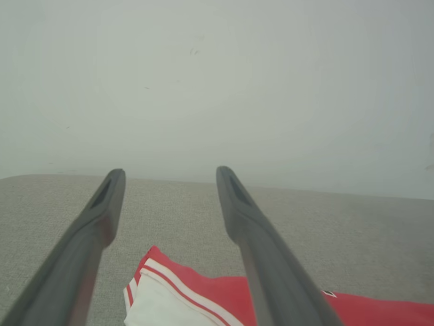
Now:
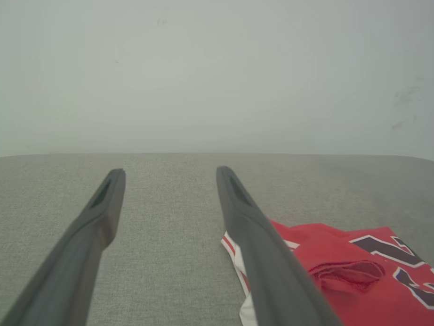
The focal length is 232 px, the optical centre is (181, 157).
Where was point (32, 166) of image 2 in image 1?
[56, 190]
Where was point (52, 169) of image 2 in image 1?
[76, 195]
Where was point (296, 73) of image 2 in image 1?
[326, 109]
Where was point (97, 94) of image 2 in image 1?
[124, 119]
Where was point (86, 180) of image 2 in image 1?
hidden
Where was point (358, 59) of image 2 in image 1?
[391, 97]
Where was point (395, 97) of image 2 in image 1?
[429, 138]
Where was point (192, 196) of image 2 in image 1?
[220, 237]
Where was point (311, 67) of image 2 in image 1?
[342, 104]
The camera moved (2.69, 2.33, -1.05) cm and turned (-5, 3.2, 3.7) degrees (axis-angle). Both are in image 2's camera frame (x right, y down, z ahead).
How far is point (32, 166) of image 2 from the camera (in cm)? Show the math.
Same point in image 1: (56, 190)
Lens distortion: small
Corrected for the turn = (56, 190) rotated by (5, -3.2, -3.7) degrees = (42, 179)
Parallax in y = 179 - 166 = 13 px
Pixels from centre = 179 - 157 = 22 px
Depth = (focal length * move down - pixels from centre * move ahead) / parallax = (232 * 2.33 - 22 * (-1.05)) / 13 = (540.56 - (-23.1)) / 13 = 563.66 / 13 = 43.4 cm
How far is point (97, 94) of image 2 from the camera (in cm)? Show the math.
Same point in image 1: (124, 119)
Lens distortion: small
Corrected for the turn = (124, 119) rotated by (5, -3.2, -3.7) degrees = (106, 101)
Parallax in x = 106 - 97 = 9 px, too small to triangulate
Estimated depth ≈ 60.3 cm
